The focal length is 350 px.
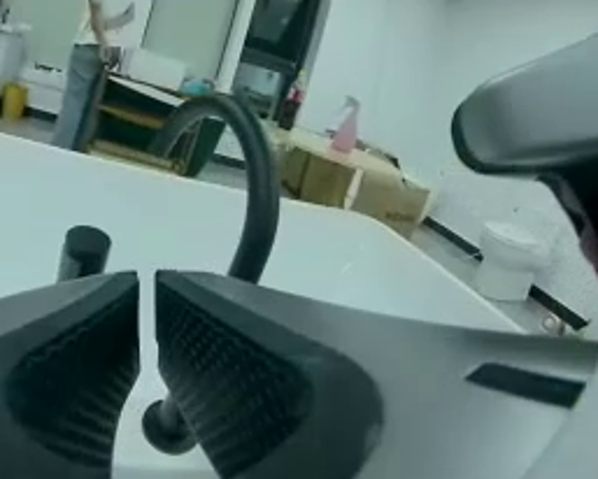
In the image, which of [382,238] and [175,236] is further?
[382,238]

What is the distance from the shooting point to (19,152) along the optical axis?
65.3 centimetres

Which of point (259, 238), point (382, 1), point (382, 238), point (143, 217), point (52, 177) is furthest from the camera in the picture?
point (382, 1)

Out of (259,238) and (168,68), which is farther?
(168,68)

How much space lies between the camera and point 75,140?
5.621ft

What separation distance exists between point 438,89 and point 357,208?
2.12 metres

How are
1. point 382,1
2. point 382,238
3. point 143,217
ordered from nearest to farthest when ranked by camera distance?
1. point 143,217
2. point 382,238
3. point 382,1

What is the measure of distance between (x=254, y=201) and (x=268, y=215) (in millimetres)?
14

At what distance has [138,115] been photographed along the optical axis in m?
1.86

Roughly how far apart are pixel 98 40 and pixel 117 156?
747 millimetres

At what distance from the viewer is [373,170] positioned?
47.89 inches

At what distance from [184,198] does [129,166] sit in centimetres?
17.4

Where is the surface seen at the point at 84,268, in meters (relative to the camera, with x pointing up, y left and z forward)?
(-0.025, 0.122, 0.191)

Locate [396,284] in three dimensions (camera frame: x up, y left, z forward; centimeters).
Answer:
(-12.5, -26.3, 105.6)

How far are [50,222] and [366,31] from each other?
351.8cm

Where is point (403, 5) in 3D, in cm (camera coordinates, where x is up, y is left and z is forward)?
(227.7, -128.4, 335.7)

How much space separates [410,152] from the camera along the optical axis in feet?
13.75

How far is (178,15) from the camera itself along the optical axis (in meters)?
2.55

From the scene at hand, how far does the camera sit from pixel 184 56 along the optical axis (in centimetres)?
277.1

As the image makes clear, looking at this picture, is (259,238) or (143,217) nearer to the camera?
(259,238)

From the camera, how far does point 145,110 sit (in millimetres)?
2037

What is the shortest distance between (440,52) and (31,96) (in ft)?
14.13

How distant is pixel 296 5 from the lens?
9.918 feet
